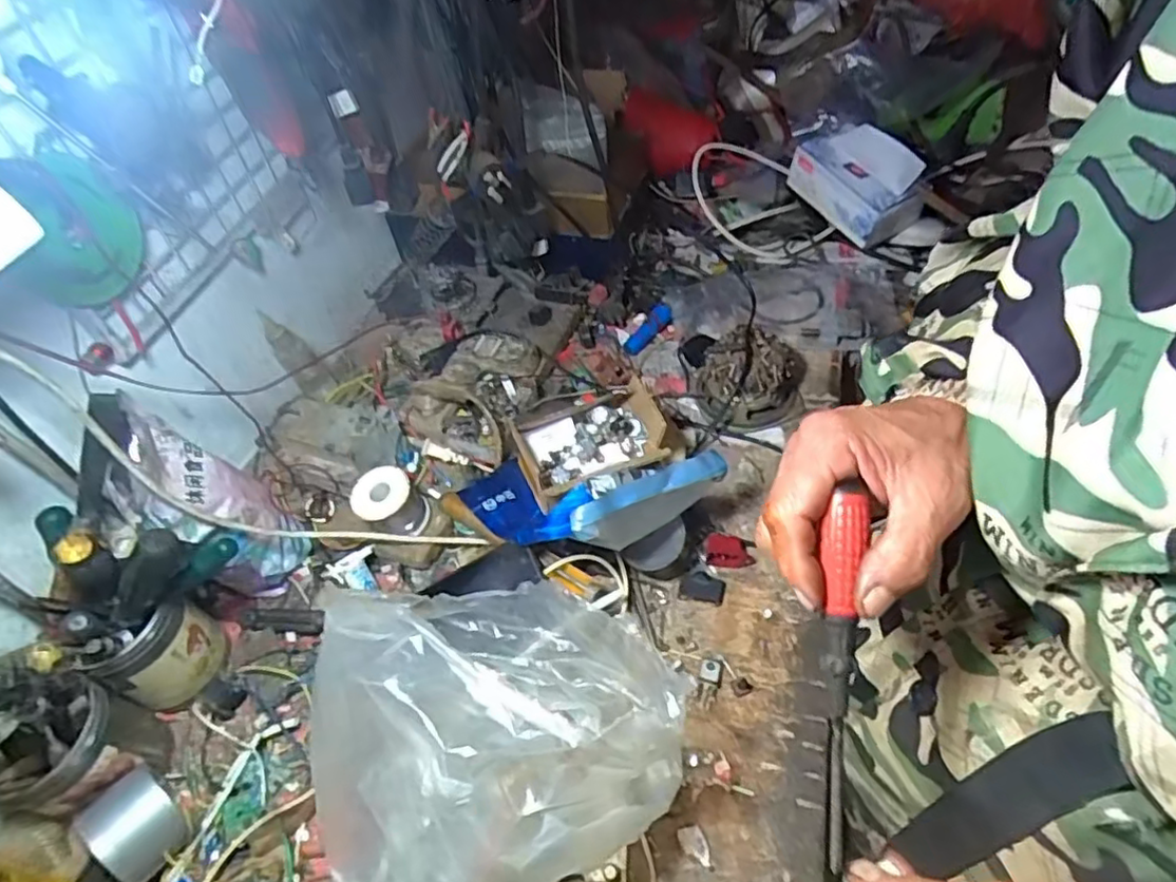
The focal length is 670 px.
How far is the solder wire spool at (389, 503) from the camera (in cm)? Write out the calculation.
Endpoints: (349, 504), (429, 504)
True span ≈ 7.0 cm
Apparent span = 429 − 349 = 80 px
Depth = focal length × true span ÷ apparent span = 670 × 7.0 ÷ 80 = 58.6 cm
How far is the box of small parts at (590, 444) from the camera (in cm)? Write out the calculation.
Endpoints: (520, 468), (660, 408)
True span ≈ 13.3 cm
Apparent span = √((660 − 520)² + (468 − 408)²) = 152 px
Depth = focal length × true span ÷ apparent span = 670 × 13.3 ÷ 152 = 58.6 cm
